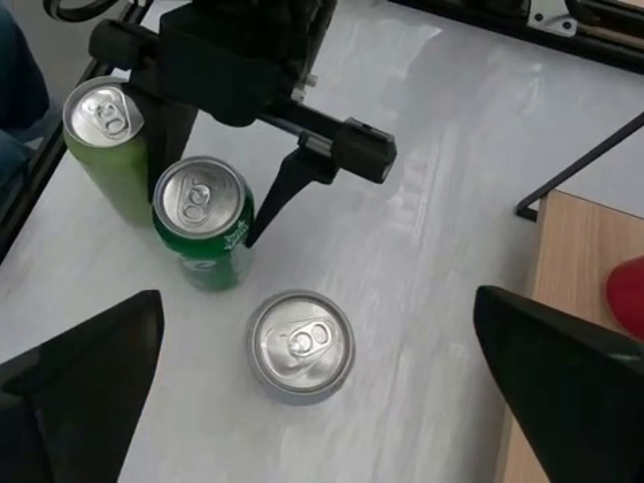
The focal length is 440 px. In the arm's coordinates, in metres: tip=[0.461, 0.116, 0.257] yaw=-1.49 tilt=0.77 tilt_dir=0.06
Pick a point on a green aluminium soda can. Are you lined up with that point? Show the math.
Green aluminium soda can: pixel (201, 222)
Going straight down, the gripper lands at: (290, 379)
Gap right in the image ≈ -0.052 m
Gap up in the image ≈ 0.088 m
Image right, in the arm's axes = (cos(yaw), sin(yaw)) = (cos(-1.49), sin(-1.49)) = (0.081, -0.997)
Image up, in the arm's axes = (-sin(yaw), cos(yaw)) = (0.997, 0.081)
Move = gap right × image right + gap up × image up = -0.052 × (0.081, -0.997) + 0.088 × (0.997, 0.081) = (0.084, 0.059) m
New position = tip + move = (0.461, 0.116) + (0.084, 0.059) = (0.545, 0.175) m
Distance to move = √(0.084² + 0.059²) = 0.103 m
Lined up (within 0.02 m)? 0.103 ≥ 0.02, so no
